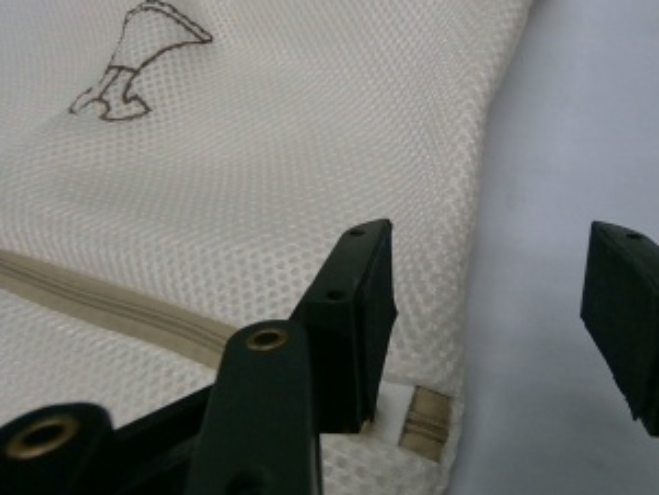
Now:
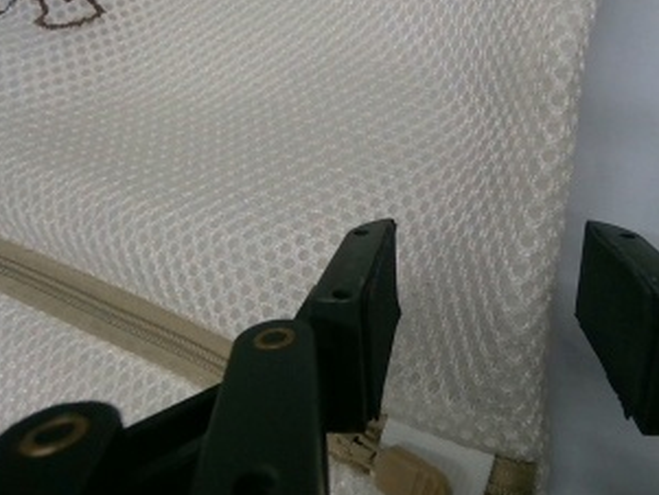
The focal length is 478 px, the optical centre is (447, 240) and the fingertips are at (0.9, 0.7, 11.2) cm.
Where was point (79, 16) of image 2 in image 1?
[132, 113]
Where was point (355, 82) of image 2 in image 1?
[330, 148]
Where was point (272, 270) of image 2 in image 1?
[258, 276]
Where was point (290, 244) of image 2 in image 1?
[272, 257]
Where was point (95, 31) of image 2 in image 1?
[142, 123]
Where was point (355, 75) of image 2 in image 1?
[331, 144]
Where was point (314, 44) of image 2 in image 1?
[302, 127]
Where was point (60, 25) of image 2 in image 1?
[117, 118]
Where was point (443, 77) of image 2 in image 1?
[392, 143]
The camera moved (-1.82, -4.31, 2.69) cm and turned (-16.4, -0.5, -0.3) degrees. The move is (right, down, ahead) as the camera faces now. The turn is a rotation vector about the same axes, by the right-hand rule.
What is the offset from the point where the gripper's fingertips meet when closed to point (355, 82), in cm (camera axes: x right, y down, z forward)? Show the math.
In image 1: (330, 148)
Lens distortion: small
Corrected for the turn = (330, 148) rotated by (16.4, 0.5, 0.3) degrees = (323, -7)
Shift in y = -7 − 82 = -89 px
Pixels from centre = -7 − 240 = -247 px
Depth = (focal length × move down − pixels from centre × move ahead) / shift = (478 × (-4.31) − (-247) × 2.69) / (-89) = (-2060.18 − (-664.43)) / (-89) = -1395.75 / (-89) = 15.7 cm
Right of the camera = (x − centre x) × depth / focal length = (355 − 447) × 15.7 / 478 = -3.0 cm
Down from the camera = (y − centre y) × depth / focal length = (82 − 240) × 15.7 / 478 = -5.2 cm
Offset = (right, down, depth) − fingertips = (-3.0, -5.2, 15.7) − (0.9, 0.7, 11.2) = (-3.9, -5.9, 4.5) cm
Would the fingertips close on that exact spot? no
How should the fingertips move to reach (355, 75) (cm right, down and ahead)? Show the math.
In image 1: (331, 144)
Lens distortion: small
Corrected for the turn = (331, 144) rotated by (16.4, 0.5, 0.3) degrees = (324, -12)
Shift in y = -12 − 75 = -87 px
Pixels from centre = -12 − 240 = -252 px
Depth = (focal length × move down − pixels from centre × move ahead) / shift = (478 × (-4.31) − (-252) × 2.69) / (-87) = (-2060.18 − (-677.88)) / (-87) = -1382.3 / (-87) = 15.9 cm
Right of the camera = (x − centre x) × depth / focal length = (355 − 447) × 15.9 / 478 = -3.1 cm
Down from the camera = (y − centre y) × depth / focal length = (75 − 240) × 15.9 / 478 = -5.5 cm
Offset = (right, down, depth) − fingertips = (-3.1, -5.5, 15.9) − (0.9, 0.7, 11.2) = (-4.0, -6.2, 4.7) cm
Would the fingertips close on that exact spot? no
